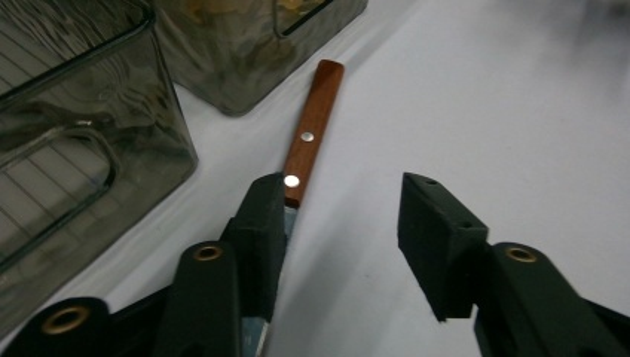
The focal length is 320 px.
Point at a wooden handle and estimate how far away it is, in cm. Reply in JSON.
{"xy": [329, 75], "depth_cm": 18.5}
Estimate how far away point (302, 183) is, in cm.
14.9
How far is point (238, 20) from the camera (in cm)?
13.5
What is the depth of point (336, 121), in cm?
18.2
